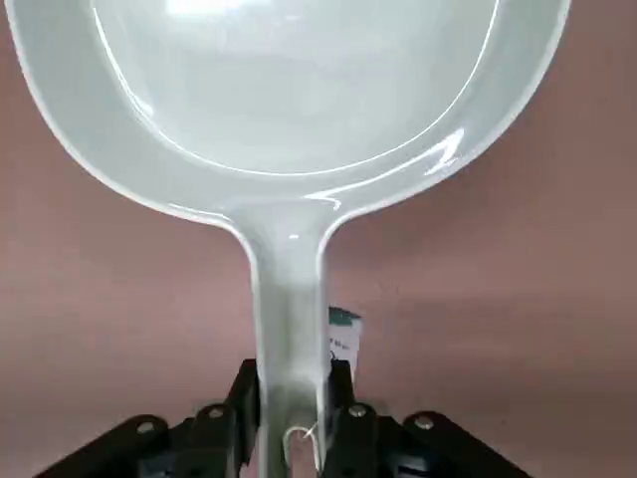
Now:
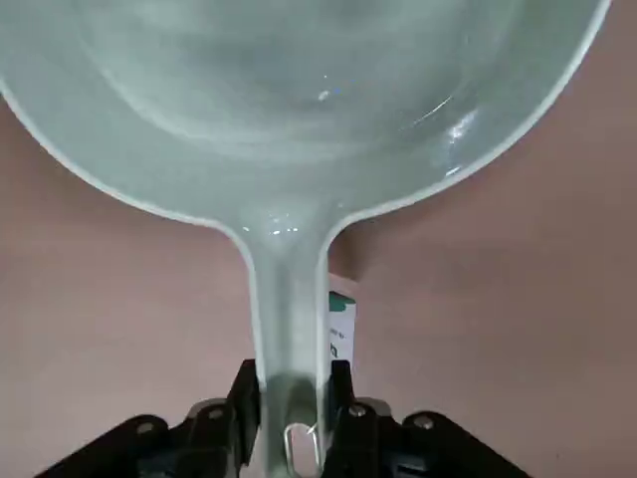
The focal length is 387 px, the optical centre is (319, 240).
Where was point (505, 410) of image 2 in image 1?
[479, 281]
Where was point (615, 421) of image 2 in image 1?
[584, 290]
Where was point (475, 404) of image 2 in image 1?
[449, 274]
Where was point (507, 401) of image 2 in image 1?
[480, 270]
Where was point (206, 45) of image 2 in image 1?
out of view
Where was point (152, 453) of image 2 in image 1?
on the gripper
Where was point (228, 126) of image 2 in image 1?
out of view
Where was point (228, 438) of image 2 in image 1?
on the gripper
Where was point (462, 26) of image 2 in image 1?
out of view
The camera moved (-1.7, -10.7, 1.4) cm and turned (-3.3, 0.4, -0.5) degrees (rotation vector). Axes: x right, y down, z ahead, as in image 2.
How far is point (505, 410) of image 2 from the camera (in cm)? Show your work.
Same point in image 1: (479, 281)
Lens distortion: small
With the camera's turn undone = (479, 281) rotated by (3.3, -0.4, 0.5) degrees = (475, 260)
Shift in y = 260 - 410 = -150 px
Pixels from centre = 260 - 240 = 20 px
Depth = (focal length * move down - pixels from centre * move ahead) / shift = (387 * (-10.7) - 20 * 1.4) / (-150) = (-4140.9 - 28) / (-150) = -4168.9 / (-150) = 27.8 cm
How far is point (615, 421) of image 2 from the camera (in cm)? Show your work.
Same point in image 1: (584, 290)
Lens distortion: small
With the camera's turn undone = (584, 290) rotated by (3.3, -0.4, 0.5) degrees = (578, 270)
Shift in y = 270 - 421 = -151 px
Pixels from centre = 270 - 240 = 30 px
Depth = (focal length * move down - pixels from centre * move ahead) / shift = (387 * (-10.7) - 30 * 1.4) / (-151) = (-4140.9 - 42) / (-151) = -4182.9 / (-151) = 27.7 cm
